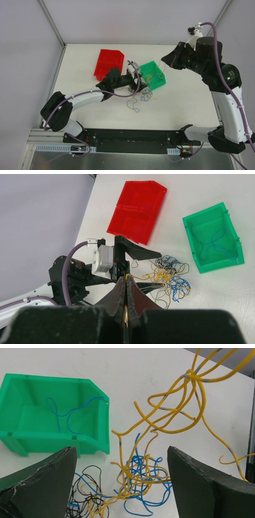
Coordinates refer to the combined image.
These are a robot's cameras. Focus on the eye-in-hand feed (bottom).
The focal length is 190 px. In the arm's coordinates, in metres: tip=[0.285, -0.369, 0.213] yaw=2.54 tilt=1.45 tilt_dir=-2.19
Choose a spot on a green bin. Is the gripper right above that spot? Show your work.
Green bin: at (2, 424)
Where the gripper would land: (104, 504)
Error right in the image ≈ -0.170 m
Error up in the image ≈ 0.097 m
Image right, in the arm's axes = (cos(yaw), sin(yaw)) = (cos(2.54), sin(2.54)) = (-0.824, 0.566)
Image up, in the arm's axes = (-sin(yaw), cos(yaw)) = (-0.566, -0.824)
Move = error right × image right + error up × image up = -0.170 × (-0.824, 0.566) + 0.097 × (-0.566, -0.824) = (0.085, -0.176) m
New position = tip + move = (0.285, -0.369) + (0.085, -0.176) = (0.370, -0.545) m
Distance to move = √(0.085² + (-0.176)²) = 0.195 m
Lined up (within 0.02 m)? 0.195 ≥ 0.02, so no
